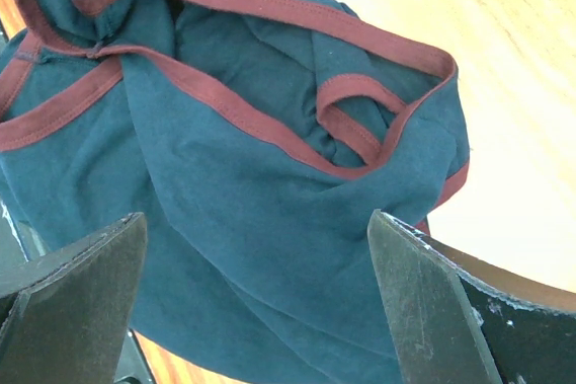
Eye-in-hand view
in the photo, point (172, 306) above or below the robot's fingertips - Below
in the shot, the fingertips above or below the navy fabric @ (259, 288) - Above
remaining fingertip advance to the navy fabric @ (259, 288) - 1.4 centimetres
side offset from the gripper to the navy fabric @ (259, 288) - Right: 0.1 centimetres
